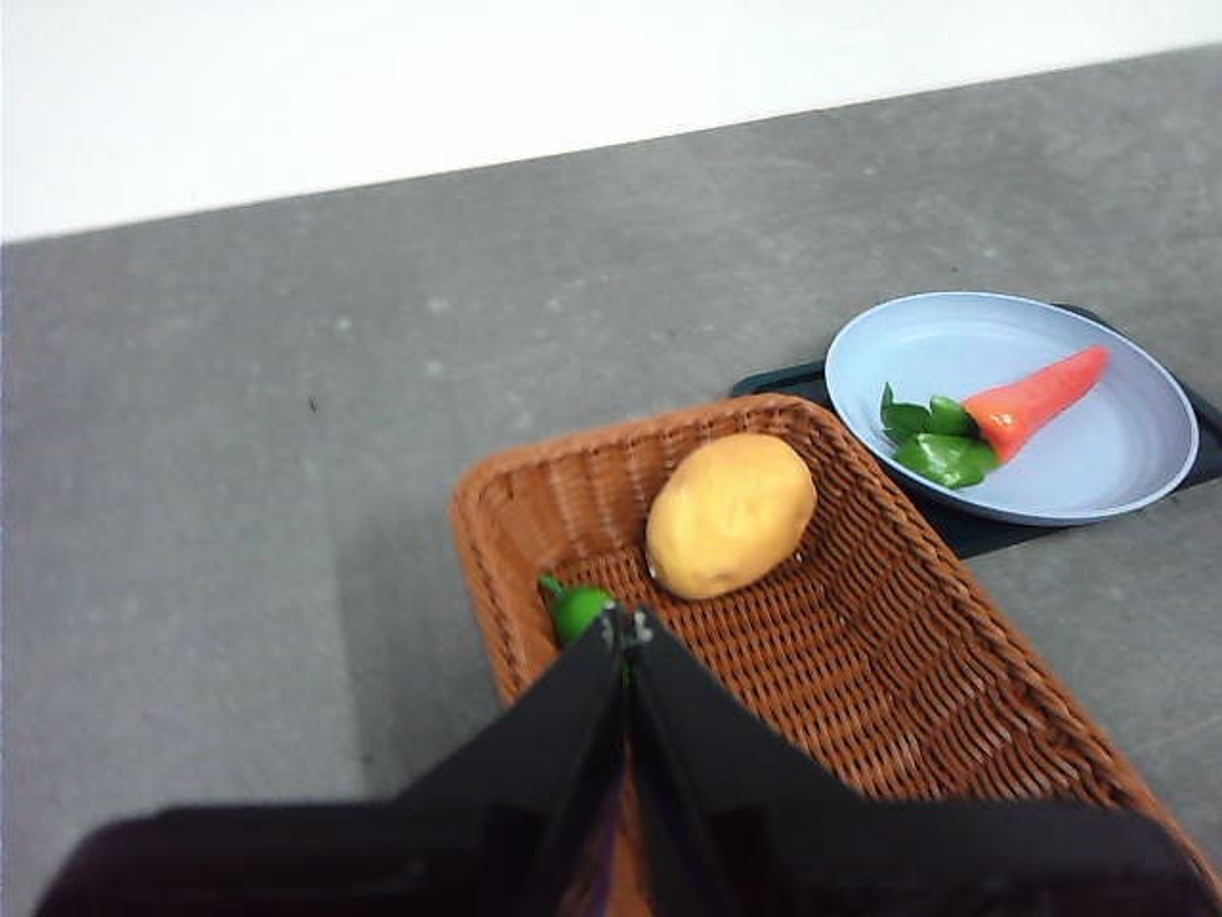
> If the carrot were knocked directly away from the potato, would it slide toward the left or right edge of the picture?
Right
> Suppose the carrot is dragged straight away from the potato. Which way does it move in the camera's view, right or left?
Right
